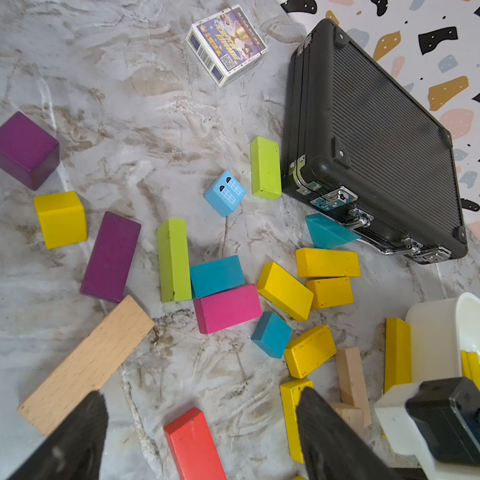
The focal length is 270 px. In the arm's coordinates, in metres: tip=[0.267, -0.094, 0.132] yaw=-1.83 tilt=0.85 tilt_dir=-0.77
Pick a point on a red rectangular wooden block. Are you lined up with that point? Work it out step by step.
Red rectangular wooden block: at (193, 445)
Spot straight below the gripper: (122, 361)
Error right in the image ~ 0.051 m
Error up in the image ~ -0.056 m
Image right, in the arm's axes = (cos(yaw), sin(yaw)) = (cos(-1.83), sin(-1.83)) = (-0.256, -0.967)
Image up, in the arm's axes = (-sin(yaw), cos(yaw)) = (0.967, -0.256)
Move = error right * image right + error up * image up = 0.051 * (-0.256, -0.967) + (-0.056) * (0.967, -0.256) = (-0.067, -0.035) m
New position = tip + move = (0.267, -0.094) + (-0.067, -0.035) = (0.200, -0.129) m
Distance to move = sqrt((-0.067)**2 + (-0.035)**2) = 0.076 m
Lined up (within 0.02 m)? 0.076 >= 0.02, so no
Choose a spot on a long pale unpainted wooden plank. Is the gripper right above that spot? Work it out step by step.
Long pale unpainted wooden plank: at (89, 366)
Spot straight below the gripper: (122, 361)
Error right in the image ~ -0.024 m
Error up in the image ~ 0.000 m
Image right, in the arm's axes = (cos(yaw), sin(yaw)) = (cos(-1.83), sin(-1.83)) = (-0.256, -0.967)
Image up, in the arm's axes = (-sin(yaw), cos(yaw)) = (0.967, -0.256)
Move = error right * image right + error up * image up = -0.024 * (-0.256, -0.967) + 0.000 * (0.967, -0.256) = (0.006, 0.023) m
New position = tip + move = (0.267, -0.094) + (0.006, 0.023) = (0.273, -0.071) m
Distance to move = sqrt(0.006**2 + 0.023**2) = 0.024 m
Lined up (within 0.02 m)? 0.024 >= 0.02, so no
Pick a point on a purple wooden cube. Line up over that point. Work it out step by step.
Purple wooden cube: at (23, 149)
Spot straight below the gripper: (122, 361)
Error right in the image ~ -0.077 m
Error up in the image ~ 0.126 m
Image right, in the arm's axes = (cos(yaw), sin(yaw)) = (cos(-1.83), sin(-1.83)) = (-0.256, -0.967)
Image up, in the arm's axes = (-sin(yaw), cos(yaw)) = (0.967, -0.256)
Move = error right * image right + error up * image up = -0.077 * (-0.256, -0.967) + 0.126 * (0.967, -0.256) = (0.142, 0.042) m
New position = tip + move = (0.267, -0.094) + (0.142, 0.042) = (0.409, -0.052) m
Distance to move = sqrt(0.142**2 + 0.042**2) = 0.148 m
Lined up before the move (within 0.02 m)? 0.148 >= 0.02, so no
